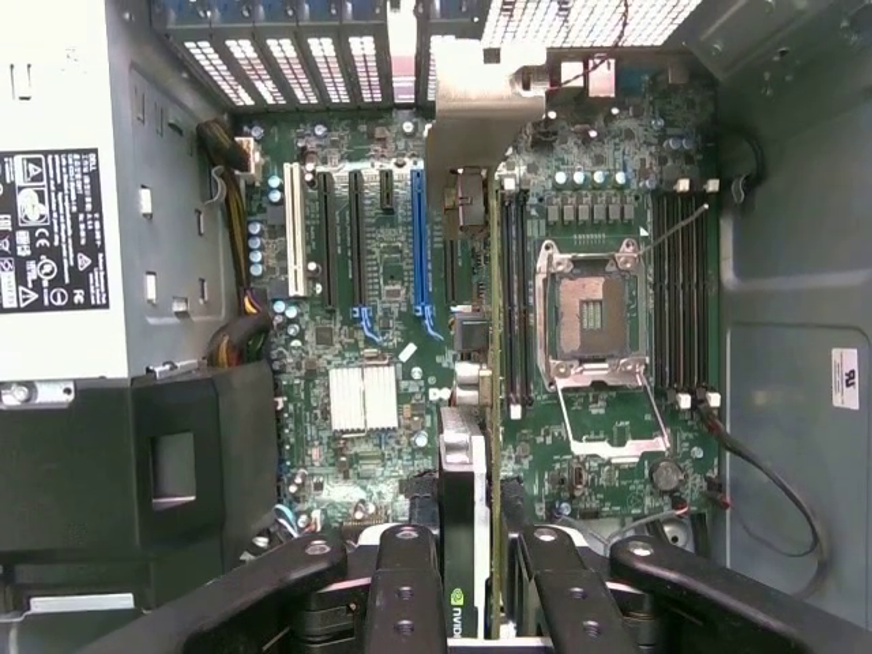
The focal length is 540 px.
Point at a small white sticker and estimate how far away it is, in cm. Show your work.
Position in the image: (846, 375)
Edges: (845, 349), (845, 408)
Span in the image = 408 - 349 = 59 px
True span: about 3.0 cm
Depth = focal length * true span / span in the image = 540 * 3.0 / 59 = 27.5 cm
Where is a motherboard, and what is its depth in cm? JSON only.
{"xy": [376, 293], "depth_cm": 36.2}
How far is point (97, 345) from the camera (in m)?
0.216
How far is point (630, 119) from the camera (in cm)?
36.4
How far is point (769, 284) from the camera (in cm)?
32.5
